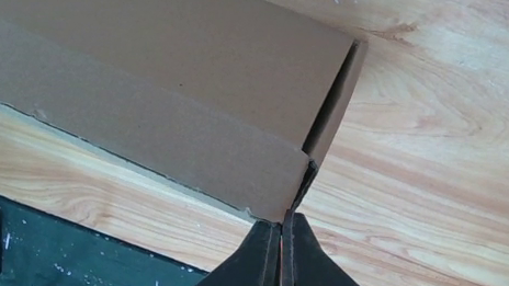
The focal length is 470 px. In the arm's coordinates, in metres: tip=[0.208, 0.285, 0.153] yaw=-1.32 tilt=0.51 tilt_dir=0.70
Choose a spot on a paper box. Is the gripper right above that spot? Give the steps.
Paper box: pixel (94, 37)
Going straight down, the gripper lands at: (330, 101)
Offset right in the picture ≈ -0.062 m
Offset up in the picture ≈ 0.054 m
Picture right, in the arm's axes = (cos(yaw), sin(yaw)) = (cos(-1.32), sin(-1.32)) = (0.248, -0.969)
Picture up, in the arm's axes = (-sin(yaw), cos(yaw)) = (0.969, 0.248)
Move = offset right * picture right + offset up * picture up = -0.062 * (0.248, -0.969) + 0.054 * (0.969, 0.248) = (0.037, 0.073) m
Target = tip + move = (0.208, 0.285) + (0.037, 0.073) = (0.245, 0.358) m
Length of the move = sqrt(0.037^2 + 0.073^2) = 0.082 m
Lined up (within 0.02 m)? 0.082 >= 0.02, so no
